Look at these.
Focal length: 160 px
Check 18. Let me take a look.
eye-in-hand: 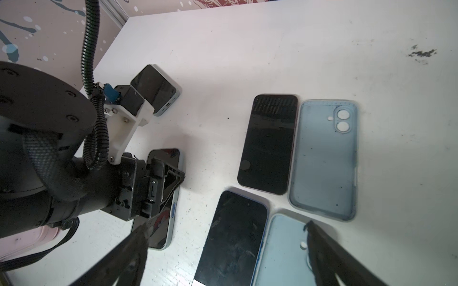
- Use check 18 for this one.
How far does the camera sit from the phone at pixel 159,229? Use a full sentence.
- From the look of it, the phone at pixel 159,229 is 0.247 metres from the camera.
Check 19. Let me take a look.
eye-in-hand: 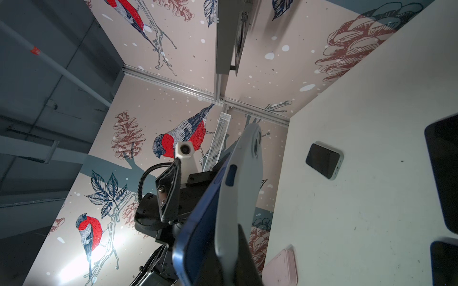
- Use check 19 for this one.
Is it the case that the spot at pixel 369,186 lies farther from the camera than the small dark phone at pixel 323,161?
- no
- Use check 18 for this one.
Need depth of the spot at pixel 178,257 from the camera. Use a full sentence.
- The camera is separated from the spot at pixel 178,257 by 0.234 metres.
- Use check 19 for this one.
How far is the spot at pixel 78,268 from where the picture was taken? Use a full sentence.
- The depth of the spot at pixel 78,268 is 0.684 metres.
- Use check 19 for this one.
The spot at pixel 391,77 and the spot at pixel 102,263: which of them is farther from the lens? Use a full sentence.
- Of the spot at pixel 391,77 and the spot at pixel 102,263, the camera is farther from the spot at pixel 102,263.
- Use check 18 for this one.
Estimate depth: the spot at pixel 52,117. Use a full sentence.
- The camera is separated from the spot at pixel 52,117 by 0.100 metres.
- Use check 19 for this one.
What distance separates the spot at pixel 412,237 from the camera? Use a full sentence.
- The z-distance from the camera to the spot at pixel 412,237 is 0.244 metres.
